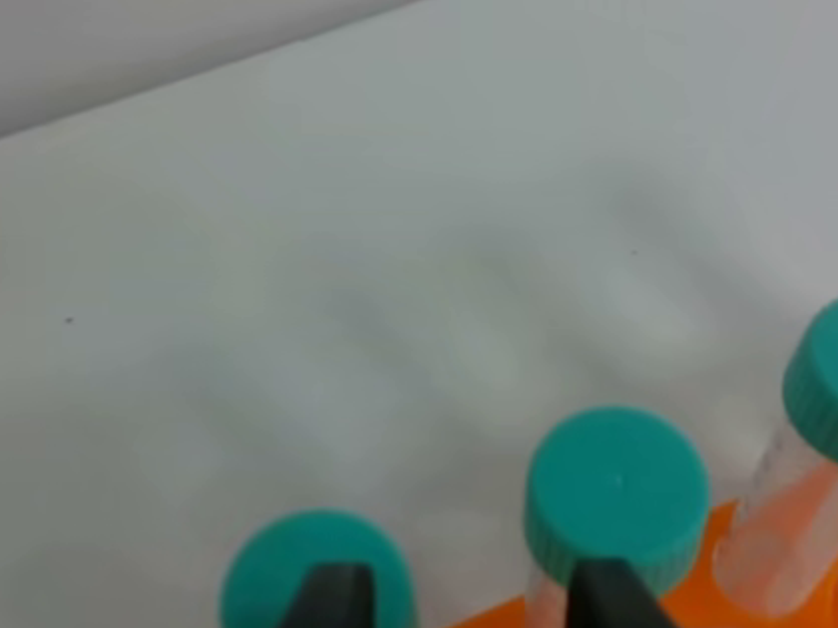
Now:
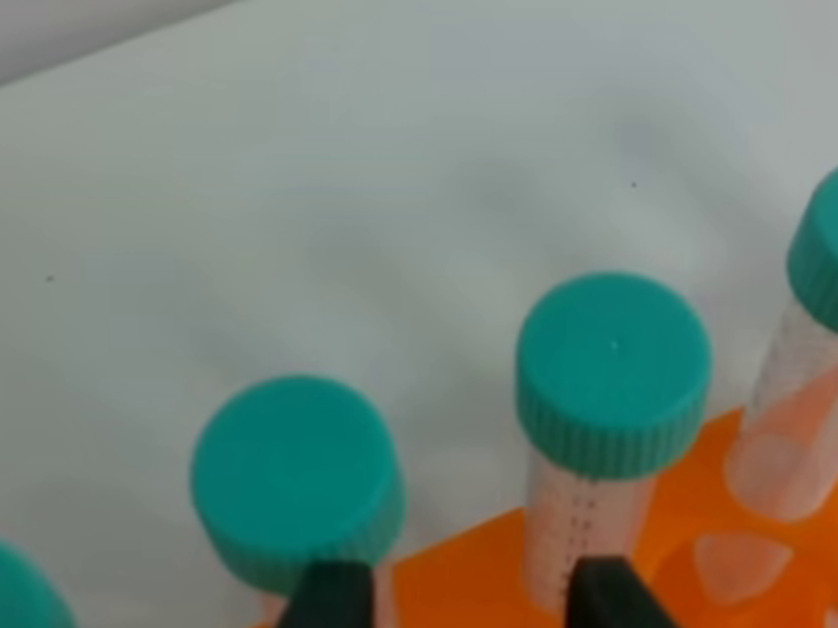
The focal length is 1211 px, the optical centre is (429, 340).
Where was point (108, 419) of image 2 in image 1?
[109, 483]
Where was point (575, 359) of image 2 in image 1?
[584, 490]
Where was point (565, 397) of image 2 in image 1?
[574, 528]
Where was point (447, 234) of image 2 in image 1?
[443, 304]
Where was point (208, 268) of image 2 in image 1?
[209, 332]
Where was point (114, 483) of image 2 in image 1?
[114, 547]
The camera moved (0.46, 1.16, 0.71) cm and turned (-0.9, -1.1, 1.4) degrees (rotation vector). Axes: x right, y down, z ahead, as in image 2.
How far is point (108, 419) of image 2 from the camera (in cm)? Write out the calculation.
In image 1: (109, 483)
Lens distortion: small
Without the rotation = (109, 483) rotated by (0.9, 1.1, -1.4) degrees = (138, 471)
Disparity in y = 471 - 419 = 52 px
Pixels from centre = 471 - 340 = 131 px
Depth = (focal length * move down - pixels from centre * move ahead) / disparity = (1211 * 1.16 - 131 * 0.71) / 52 = (1404.76 - 93.01) / 52 = 1311.75 / 52 = 25.2 cm
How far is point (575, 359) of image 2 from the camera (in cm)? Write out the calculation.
In image 1: (584, 490)
Lens distortion: small
Without the rotation = (584, 490) rotated by (0.9, 1.1, -1.4) degrees = (611, 467)
Disparity in y = 467 - 359 = 108 px
Pixels from centre = 467 - 340 = 127 px
Depth = (focal length * move down - pixels from centre * move ahead) / disparity = (1211 * 1.16 - 127 * 0.71) / 108 = (1404.76 - 90.17) / 108 = 1314.59 / 108 = 12.2 cm
